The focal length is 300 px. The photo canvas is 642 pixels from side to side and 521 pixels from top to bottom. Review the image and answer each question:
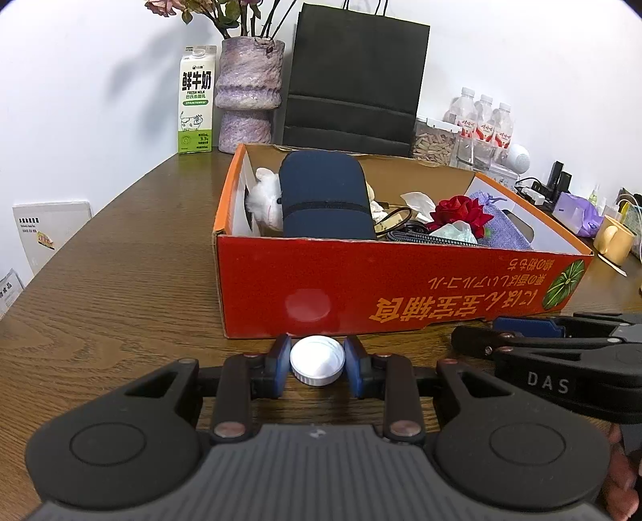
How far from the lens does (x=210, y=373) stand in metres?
0.094

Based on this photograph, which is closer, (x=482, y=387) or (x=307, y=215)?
(x=482, y=387)

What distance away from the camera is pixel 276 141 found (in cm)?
59.1

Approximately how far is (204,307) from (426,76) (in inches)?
27.23

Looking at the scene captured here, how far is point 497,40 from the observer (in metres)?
0.491

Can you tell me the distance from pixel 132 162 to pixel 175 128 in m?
0.157

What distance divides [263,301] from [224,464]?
113 mm

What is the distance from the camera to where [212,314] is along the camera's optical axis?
191 millimetres

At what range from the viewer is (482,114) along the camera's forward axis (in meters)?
0.597

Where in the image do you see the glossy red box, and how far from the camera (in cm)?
(306, 306), 16.4 cm

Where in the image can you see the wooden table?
(120, 280)

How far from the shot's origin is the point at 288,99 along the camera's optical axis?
50.1 cm

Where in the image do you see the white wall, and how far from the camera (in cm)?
[100, 100], 52.5 cm

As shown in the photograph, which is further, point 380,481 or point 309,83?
point 309,83

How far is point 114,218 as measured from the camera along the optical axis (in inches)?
11.35

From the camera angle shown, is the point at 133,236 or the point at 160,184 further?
the point at 160,184

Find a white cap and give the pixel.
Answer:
(316,360)

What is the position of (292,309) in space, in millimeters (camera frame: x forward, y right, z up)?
(163, -14, -22)

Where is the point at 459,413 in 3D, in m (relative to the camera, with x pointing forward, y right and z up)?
(0.061, 0.034, -0.035)

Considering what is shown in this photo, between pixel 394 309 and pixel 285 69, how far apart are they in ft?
1.869

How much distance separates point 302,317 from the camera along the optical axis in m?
0.168
